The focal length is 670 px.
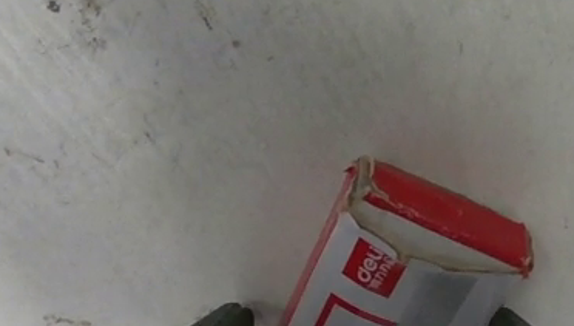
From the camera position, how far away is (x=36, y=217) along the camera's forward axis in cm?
15.2

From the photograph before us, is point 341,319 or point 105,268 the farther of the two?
point 105,268

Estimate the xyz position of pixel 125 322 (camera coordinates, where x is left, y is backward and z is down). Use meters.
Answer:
(0.037, -0.161, 0.038)

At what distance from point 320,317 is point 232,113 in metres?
0.043

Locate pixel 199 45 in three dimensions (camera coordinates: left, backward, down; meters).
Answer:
(0.015, -0.128, -0.021)

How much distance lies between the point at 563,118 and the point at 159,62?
0.076 meters

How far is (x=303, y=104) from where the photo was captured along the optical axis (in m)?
0.129

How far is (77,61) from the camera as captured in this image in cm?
13.4

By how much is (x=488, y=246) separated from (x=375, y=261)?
2.2 centimetres

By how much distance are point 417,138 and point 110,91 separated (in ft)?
0.193

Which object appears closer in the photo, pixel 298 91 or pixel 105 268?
pixel 298 91

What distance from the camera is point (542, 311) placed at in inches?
5.48

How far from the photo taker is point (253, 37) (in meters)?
0.125

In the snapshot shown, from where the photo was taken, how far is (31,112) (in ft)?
0.461

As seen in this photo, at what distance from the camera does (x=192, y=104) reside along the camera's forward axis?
0.437 ft

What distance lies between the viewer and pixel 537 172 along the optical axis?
126 millimetres

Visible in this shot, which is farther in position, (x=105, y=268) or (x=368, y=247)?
(x=105, y=268)

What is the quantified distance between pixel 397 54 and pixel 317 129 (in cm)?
2.1

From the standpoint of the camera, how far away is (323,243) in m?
0.128

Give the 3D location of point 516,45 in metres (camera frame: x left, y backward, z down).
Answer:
(-0.041, -0.117, -0.021)
